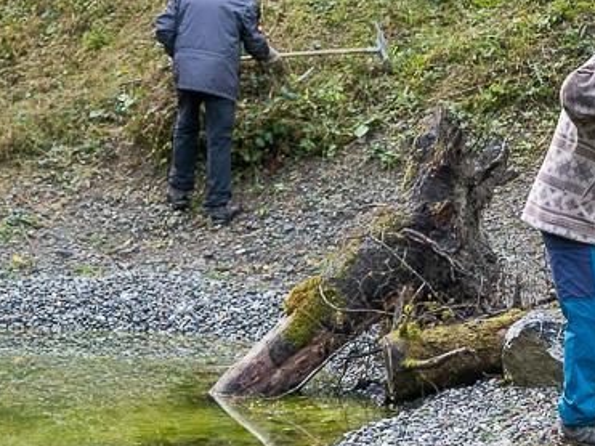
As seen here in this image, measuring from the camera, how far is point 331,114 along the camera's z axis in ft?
43.9

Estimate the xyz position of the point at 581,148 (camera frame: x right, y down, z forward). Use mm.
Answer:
(1052, -277, 6776)

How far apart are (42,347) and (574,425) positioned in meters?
4.32

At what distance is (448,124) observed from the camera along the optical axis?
9.32m

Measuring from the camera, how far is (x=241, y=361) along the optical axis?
937 cm

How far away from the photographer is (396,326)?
29.1 feet

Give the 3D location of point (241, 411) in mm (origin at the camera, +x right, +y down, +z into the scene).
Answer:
(-271, 912, 8910)

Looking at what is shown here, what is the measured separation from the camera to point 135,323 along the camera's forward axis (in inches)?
429

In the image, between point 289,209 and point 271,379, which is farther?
point 289,209

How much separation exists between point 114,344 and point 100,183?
10.3 ft

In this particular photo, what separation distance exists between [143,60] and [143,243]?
7.68ft

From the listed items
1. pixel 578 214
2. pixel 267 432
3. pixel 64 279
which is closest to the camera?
pixel 578 214

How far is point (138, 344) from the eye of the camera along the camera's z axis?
10492mm

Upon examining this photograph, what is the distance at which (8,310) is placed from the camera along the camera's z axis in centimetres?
1112

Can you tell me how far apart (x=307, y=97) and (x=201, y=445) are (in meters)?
5.60

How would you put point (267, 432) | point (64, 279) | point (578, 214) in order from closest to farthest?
1. point (578, 214)
2. point (267, 432)
3. point (64, 279)

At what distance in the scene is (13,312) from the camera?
11.1 meters

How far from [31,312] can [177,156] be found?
216 cm

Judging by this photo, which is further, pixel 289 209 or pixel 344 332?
pixel 289 209

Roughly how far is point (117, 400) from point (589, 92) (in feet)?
11.5

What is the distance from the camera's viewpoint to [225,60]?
12565 millimetres

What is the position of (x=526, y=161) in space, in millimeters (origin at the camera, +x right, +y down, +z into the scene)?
(1573, -424, 12542)

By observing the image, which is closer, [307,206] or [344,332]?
[344,332]
